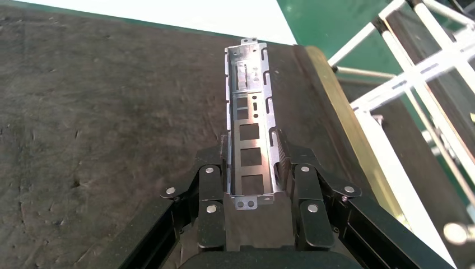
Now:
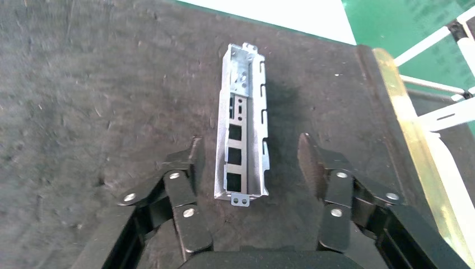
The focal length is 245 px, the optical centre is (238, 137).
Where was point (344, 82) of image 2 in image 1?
[284, 77]
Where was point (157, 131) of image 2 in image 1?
[122, 135]
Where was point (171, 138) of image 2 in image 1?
[136, 140]
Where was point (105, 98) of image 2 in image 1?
[70, 111]
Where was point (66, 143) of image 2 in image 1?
[39, 154]
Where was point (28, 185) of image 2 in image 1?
[8, 194]
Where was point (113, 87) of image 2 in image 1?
[76, 100]
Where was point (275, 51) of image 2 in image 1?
[220, 56]
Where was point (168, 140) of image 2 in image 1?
[133, 141]
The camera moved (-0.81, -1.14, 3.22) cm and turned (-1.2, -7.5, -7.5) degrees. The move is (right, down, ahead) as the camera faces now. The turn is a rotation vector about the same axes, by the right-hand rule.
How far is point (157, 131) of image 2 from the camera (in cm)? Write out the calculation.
Same point in image 1: (122, 135)
Lens distortion: small
With the camera's turn undone = (122, 135) rotated by (1.2, 7.5, 7.5) degrees = (160, 118)
Disparity in y = 118 - 131 = -13 px
Pixels from centre = 118 - 137 = -19 px
Depth = (focal length · move down - pixels from centre · move ahead) / disparity = (245 · (-1.14) - (-19) · 3.22) / (-13) = (-279.3 - (-61.18)) / (-13) = -218.12 / (-13) = 16.8 cm
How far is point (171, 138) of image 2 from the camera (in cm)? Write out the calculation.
Same point in image 1: (136, 140)
Lens distortion: small
With the camera's turn undone = (136, 140) rotated by (1.2, 7.5, 7.5) degrees = (173, 124)
Disparity in y = 124 - 138 = -14 px
Pixels from centre = 124 - 137 = -13 px
Depth = (focal length · move down - pixels from centre · move ahead) / disparity = (245 · (-1.14) - (-13) · 3.22) / (-14) = (-279.3 - (-41.86)) / (-14) = -237.44 / (-14) = 17.0 cm
